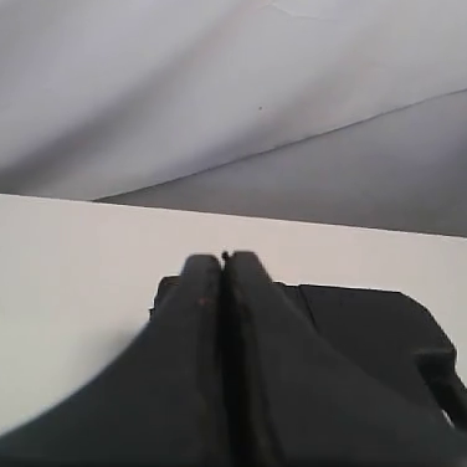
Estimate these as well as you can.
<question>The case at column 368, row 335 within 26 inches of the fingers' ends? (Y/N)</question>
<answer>Y</answer>
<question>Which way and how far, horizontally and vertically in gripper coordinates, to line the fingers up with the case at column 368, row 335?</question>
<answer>right: 4.2 inches / down: 7.9 inches</answer>
